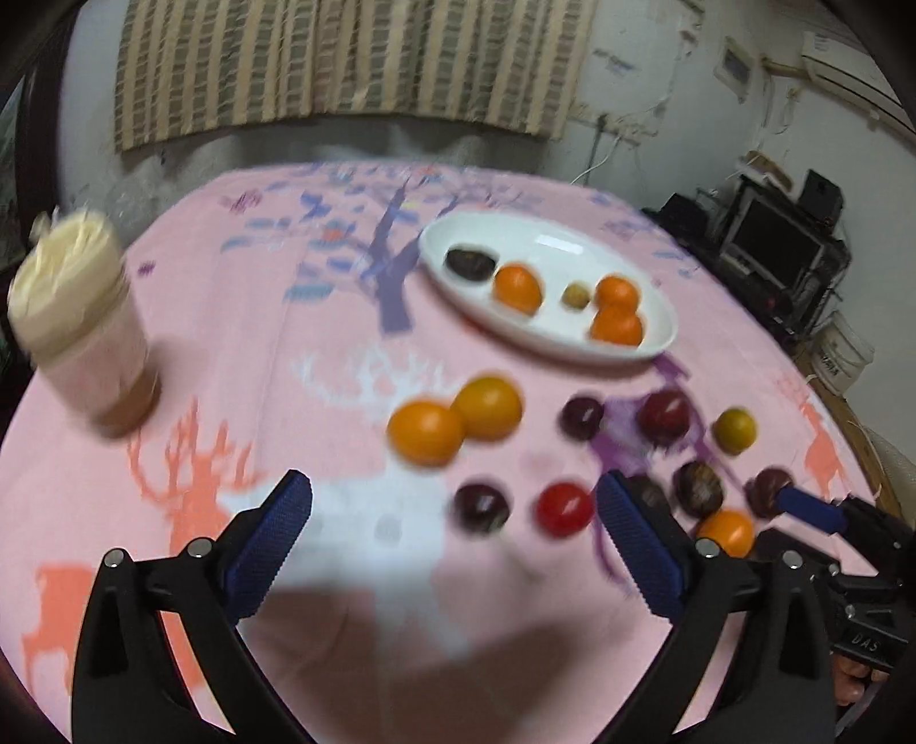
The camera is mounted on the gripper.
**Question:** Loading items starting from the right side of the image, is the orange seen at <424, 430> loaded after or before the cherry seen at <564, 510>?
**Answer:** after

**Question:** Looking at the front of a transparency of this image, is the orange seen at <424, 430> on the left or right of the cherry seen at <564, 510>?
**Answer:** left

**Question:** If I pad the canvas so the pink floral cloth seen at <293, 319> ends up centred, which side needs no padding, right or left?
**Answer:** right

